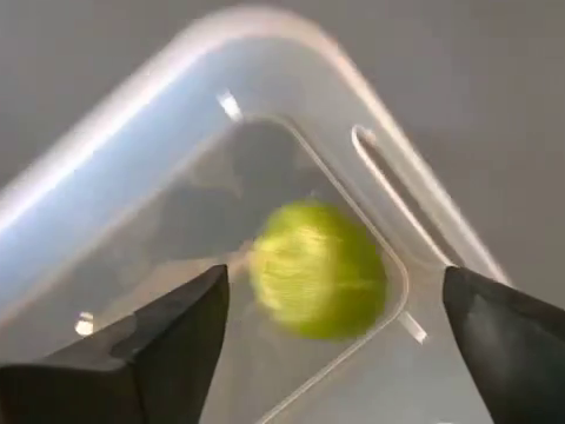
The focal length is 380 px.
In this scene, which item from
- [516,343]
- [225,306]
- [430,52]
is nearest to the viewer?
[516,343]

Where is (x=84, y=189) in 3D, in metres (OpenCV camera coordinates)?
(-0.092, -0.011, 0.181)

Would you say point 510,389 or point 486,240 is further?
point 486,240

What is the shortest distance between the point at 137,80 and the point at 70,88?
0.101 feet

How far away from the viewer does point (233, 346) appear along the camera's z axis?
0.199 metres

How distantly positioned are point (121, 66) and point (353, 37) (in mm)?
105

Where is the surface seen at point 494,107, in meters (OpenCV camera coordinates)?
(0.101, -0.049, 0.175)

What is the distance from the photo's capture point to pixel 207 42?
173 mm

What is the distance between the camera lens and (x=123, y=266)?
0.190m

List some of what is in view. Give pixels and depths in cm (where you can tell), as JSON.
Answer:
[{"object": "clear basket", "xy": [101, 177]}, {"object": "lime", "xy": [318, 270], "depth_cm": 14.5}]

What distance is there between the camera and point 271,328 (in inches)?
7.77

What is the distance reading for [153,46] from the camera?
6.82 inches

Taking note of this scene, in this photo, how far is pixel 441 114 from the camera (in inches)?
6.92

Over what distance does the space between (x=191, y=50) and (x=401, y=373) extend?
0.196 meters

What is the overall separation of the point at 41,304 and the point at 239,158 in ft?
0.403

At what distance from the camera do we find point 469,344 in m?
0.090

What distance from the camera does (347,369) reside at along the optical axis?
20.4cm

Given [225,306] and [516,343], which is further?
[225,306]
